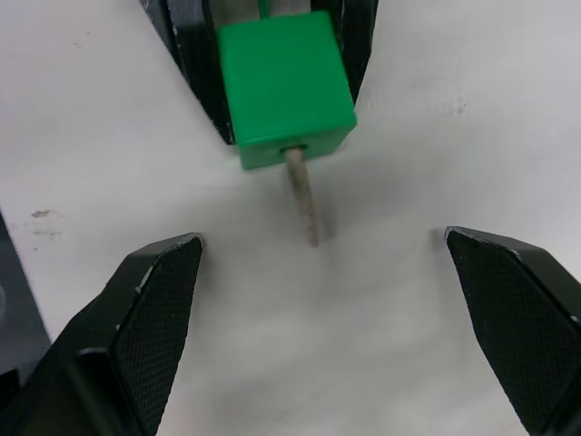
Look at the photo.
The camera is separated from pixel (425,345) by 10.4 cm.
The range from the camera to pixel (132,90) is 10.2 cm.
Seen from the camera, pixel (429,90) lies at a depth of 11.3 cm.
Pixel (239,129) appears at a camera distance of 8.1 cm.
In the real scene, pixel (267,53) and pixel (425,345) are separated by 9.2 cm, point to point.
